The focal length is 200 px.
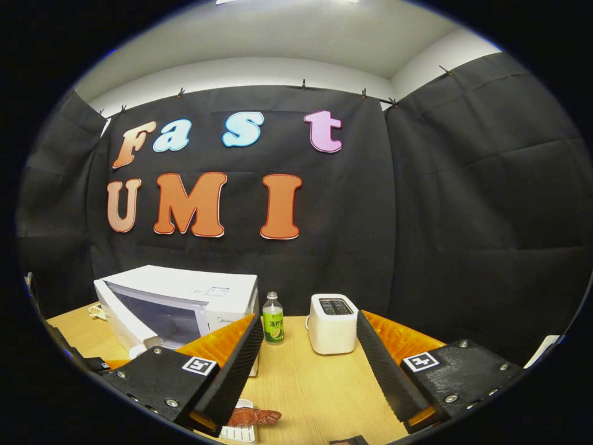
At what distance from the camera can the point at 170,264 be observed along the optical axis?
0.747 metres

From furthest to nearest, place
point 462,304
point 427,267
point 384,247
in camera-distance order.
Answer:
point 384,247 > point 427,267 > point 462,304

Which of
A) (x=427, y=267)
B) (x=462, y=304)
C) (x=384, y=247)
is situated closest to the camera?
(x=462, y=304)

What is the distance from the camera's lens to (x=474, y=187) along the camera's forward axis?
510 millimetres

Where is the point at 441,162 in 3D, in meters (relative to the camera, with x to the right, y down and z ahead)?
(0.632, -0.304, 0.660)

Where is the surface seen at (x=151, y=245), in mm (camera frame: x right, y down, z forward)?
(-683, 114, 744)

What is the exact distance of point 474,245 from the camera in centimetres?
49.5

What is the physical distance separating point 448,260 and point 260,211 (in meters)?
0.797

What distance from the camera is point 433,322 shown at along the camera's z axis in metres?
0.567

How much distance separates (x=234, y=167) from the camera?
807 mm

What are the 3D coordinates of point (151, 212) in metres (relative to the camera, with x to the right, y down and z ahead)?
(-0.692, -0.059, 0.755)

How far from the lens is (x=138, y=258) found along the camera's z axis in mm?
731

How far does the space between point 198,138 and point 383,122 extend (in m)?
0.999

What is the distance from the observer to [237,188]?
0.801 m

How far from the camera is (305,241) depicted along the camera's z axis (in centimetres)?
81.2

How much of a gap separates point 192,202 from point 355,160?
776 mm

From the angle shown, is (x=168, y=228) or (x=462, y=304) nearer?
(x=462, y=304)

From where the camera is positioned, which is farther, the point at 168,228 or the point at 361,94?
the point at 361,94

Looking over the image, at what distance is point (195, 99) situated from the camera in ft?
2.679

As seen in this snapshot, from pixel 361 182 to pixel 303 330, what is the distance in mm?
755

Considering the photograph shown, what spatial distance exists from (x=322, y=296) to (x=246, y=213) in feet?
1.551

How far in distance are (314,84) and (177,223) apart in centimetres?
116.9
